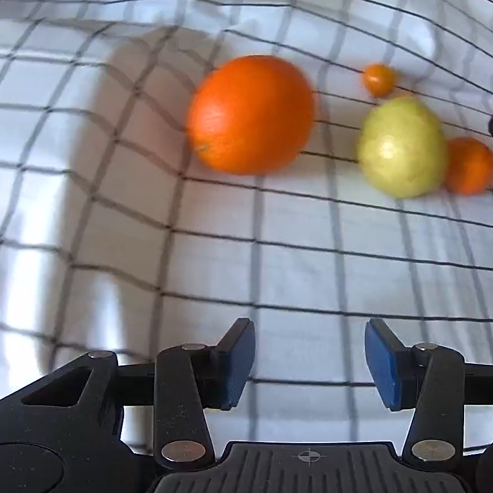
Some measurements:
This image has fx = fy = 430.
Q: If a spotlight crossed the photo starting at the right edge, would it light the small orange located at (380,77) after or before lighting the centre?
A: before
Q: Treating the picture as a map oriented with north at the top, which is further south: the small orange located at (380,77) or the yellow-green fruit located at (402,152)?
A: the yellow-green fruit
